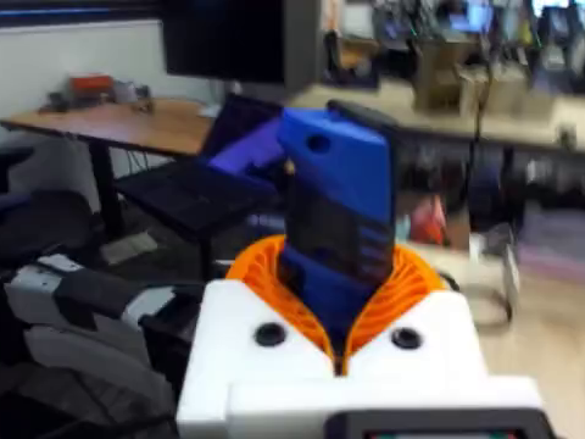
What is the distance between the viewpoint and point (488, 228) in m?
2.466

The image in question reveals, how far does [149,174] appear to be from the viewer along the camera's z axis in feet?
3.677

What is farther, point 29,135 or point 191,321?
point 29,135

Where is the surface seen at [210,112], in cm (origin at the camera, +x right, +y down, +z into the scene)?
(-35.2, -46.2, 195.4)

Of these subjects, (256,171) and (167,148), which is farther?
(167,148)

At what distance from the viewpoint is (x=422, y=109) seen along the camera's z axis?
2071 millimetres

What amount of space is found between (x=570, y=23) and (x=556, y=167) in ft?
8.620

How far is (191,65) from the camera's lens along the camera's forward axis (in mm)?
1889

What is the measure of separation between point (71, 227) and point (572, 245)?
1.554 metres

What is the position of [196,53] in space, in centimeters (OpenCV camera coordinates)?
(-38.8, -68.3, 185.3)

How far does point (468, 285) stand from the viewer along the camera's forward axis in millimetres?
802

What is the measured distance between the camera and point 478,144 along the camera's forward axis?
189.9 centimetres

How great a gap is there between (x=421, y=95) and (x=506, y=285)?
145.4 centimetres

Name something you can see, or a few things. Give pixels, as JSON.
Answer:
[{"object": "screwdriver", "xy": [335, 226]}]

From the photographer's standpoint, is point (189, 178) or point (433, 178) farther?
point (433, 178)

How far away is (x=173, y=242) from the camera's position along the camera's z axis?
7.728 ft

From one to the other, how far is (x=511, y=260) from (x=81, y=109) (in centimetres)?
180.0

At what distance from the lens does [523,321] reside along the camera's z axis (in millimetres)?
722
